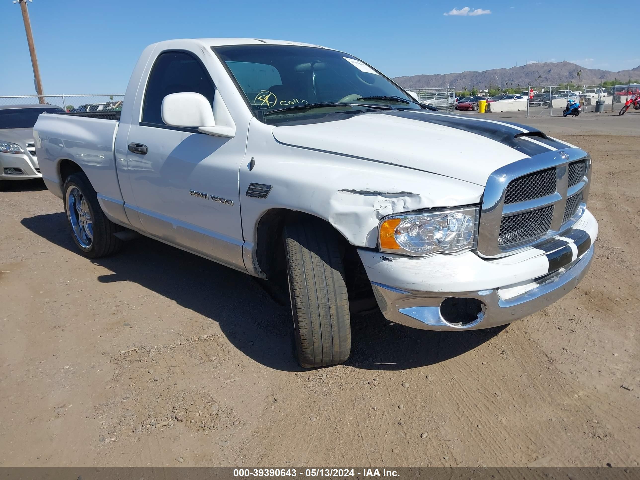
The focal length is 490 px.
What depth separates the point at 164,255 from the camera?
5.25 m

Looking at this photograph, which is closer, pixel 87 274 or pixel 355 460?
pixel 355 460

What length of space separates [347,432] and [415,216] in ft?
3.78

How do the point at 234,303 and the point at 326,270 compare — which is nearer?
the point at 326,270

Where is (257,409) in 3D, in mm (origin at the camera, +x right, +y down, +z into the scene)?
(-346, 938, 2734)

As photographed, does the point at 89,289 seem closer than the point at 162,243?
Yes

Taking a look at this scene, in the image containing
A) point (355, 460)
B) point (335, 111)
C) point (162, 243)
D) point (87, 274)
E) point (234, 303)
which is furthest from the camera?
point (162, 243)

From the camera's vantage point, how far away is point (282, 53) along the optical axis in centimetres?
373

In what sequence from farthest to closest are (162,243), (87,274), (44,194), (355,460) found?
(44,194), (162,243), (87,274), (355,460)

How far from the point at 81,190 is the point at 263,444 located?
134 inches

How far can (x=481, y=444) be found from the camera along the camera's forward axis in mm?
2379

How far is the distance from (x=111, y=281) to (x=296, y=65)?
2.61 metres

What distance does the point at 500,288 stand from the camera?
96.7 inches

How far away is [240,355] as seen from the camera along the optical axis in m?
3.27

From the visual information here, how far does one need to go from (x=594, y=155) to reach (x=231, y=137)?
882 cm

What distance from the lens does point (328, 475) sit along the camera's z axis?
2.27 metres

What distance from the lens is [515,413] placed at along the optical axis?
259 centimetres

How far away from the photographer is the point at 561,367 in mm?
2949

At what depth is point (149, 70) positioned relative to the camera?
3.99 meters

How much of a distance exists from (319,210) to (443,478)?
1.39 meters

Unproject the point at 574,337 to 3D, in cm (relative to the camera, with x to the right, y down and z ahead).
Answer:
(167, 64, 326)

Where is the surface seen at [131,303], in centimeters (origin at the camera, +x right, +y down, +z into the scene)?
(-157, 53, 411)

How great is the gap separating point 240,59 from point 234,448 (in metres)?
2.51
